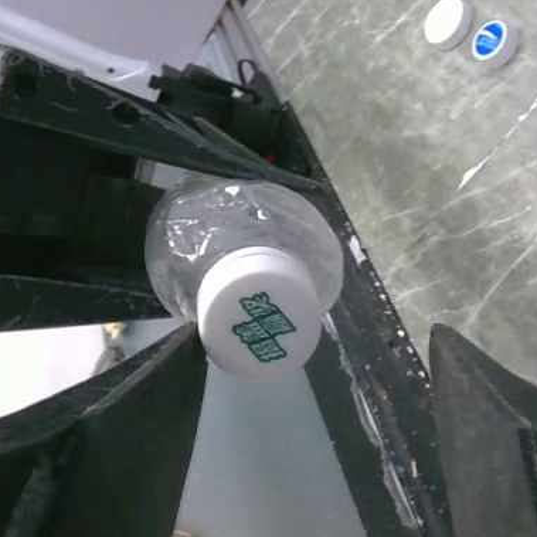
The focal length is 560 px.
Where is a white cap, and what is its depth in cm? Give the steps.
Pixel: (259, 311)
Edges: (242, 250), (274, 377)
Size in pixels = √((274 − 242)² + (377 − 250)²) = 131 px
Real size ≈ 3.2 cm
Distance = focal length × real size / size in pixels = 560 × 3.2 / 131 = 13.7 cm
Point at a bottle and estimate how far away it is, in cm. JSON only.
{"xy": [244, 258], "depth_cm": 13.3}
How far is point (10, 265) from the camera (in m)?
0.204
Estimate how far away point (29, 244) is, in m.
0.208
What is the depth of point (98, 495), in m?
0.084
